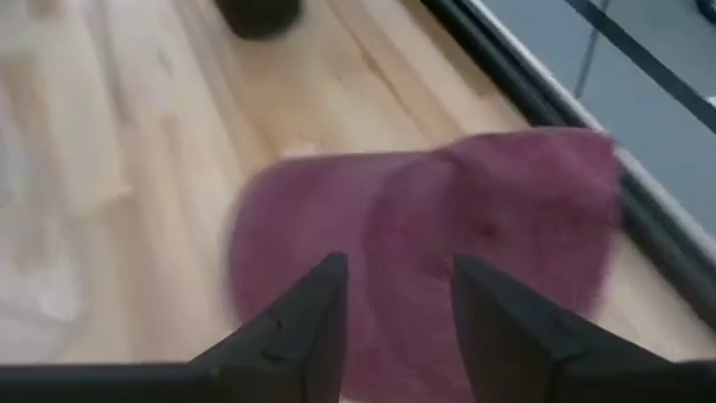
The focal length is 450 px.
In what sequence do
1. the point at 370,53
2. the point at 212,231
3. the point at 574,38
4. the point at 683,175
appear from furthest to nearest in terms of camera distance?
the point at 574,38 > the point at 683,175 > the point at 370,53 > the point at 212,231

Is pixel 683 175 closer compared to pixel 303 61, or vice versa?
pixel 303 61

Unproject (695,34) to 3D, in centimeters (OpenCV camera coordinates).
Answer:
(102.1, -50.6, 133.6)

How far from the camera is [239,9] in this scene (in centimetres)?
31.3

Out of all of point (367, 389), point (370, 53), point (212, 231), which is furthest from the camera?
point (370, 53)

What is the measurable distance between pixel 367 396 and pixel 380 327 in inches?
1.69

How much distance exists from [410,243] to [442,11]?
0.219 metres

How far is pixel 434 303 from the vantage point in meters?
0.203

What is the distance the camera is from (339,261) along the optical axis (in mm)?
99

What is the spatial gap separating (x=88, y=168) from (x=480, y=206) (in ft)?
0.859

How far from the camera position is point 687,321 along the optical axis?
236 mm

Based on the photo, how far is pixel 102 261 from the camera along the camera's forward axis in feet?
0.901

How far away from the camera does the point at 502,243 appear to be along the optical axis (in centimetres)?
22.3

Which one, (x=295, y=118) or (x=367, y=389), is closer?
(x=367, y=389)

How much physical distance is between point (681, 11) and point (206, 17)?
1.578 metres

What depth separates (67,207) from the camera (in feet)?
0.968

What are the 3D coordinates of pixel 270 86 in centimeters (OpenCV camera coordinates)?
(-6.5, -8.5, 33.6)

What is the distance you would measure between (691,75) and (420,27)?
129.6cm

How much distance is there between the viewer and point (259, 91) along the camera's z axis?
33.4 centimetres

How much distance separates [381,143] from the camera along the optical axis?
0.993 feet

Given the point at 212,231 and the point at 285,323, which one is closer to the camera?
the point at 285,323

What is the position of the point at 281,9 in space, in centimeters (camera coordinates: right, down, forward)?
(-5.4, -13.6, 31.7)

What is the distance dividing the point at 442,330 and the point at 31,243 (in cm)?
25.9
